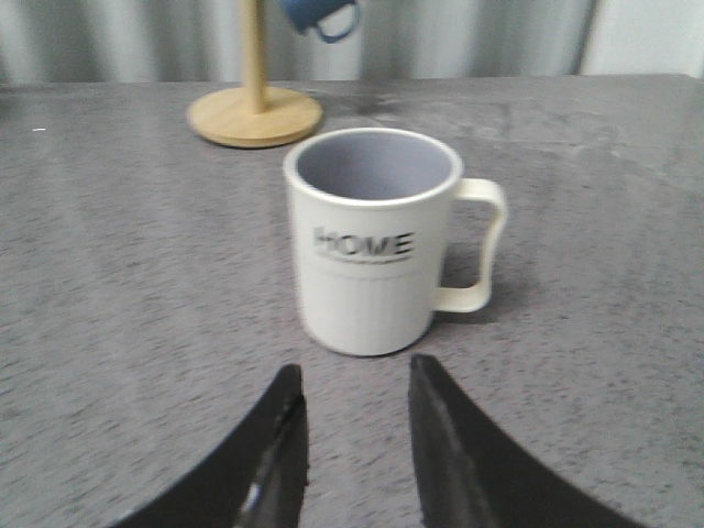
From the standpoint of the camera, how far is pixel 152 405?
10.33 inches

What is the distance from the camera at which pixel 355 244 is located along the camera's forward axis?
0.241 metres

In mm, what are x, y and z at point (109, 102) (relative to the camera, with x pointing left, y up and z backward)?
(258, 160, -589)

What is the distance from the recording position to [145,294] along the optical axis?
32.9 centimetres

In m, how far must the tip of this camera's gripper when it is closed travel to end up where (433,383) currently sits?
0.023

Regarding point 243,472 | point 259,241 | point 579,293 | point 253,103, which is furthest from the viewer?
point 253,103

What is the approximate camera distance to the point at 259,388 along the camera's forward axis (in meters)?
0.270

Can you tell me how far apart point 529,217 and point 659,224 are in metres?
0.090

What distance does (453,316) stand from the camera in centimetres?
31.5

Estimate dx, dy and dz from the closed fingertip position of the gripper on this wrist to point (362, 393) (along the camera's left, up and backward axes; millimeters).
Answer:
(-4, -38, -152)

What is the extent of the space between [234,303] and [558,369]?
0.601 ft

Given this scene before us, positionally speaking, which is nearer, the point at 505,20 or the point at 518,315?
the point at 518,315

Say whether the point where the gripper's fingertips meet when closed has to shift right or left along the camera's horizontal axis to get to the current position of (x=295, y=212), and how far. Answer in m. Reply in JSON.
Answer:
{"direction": "left", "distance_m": 0.028}

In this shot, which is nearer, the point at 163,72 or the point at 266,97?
the point at 266,97

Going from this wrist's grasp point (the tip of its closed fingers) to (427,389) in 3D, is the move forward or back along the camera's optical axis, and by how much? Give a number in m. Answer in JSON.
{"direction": "back", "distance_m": 0.020}

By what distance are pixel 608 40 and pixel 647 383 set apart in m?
0.501

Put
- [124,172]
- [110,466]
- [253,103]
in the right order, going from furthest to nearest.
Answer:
[253,103] → [124,172] → [110,466]

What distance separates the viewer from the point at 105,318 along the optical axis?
12.27 inches

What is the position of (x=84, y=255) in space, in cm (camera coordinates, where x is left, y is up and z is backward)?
(17.5, -0.3, -36.2)

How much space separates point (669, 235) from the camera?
1.250ft

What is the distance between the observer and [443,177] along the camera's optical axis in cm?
26.8

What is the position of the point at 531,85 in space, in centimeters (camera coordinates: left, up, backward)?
(-21.3, 19.3, -63.5)

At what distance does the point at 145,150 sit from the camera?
0.494 metres

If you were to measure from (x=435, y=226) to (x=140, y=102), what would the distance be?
18.05 inches

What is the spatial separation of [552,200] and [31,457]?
0.371 m

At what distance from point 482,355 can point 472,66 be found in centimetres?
49.6
